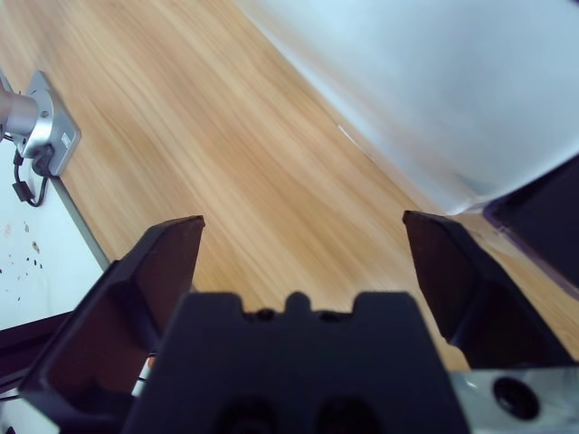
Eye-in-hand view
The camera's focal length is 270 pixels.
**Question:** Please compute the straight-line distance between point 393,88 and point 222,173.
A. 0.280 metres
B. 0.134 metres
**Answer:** A

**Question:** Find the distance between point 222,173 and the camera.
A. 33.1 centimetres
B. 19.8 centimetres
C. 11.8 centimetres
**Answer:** A

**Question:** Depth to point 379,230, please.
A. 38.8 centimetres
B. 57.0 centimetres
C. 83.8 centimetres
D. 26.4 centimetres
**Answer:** D

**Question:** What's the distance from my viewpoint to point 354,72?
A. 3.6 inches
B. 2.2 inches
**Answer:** A

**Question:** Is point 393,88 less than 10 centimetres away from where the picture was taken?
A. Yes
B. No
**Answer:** A

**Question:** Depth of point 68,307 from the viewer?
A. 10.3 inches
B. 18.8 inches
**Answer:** B

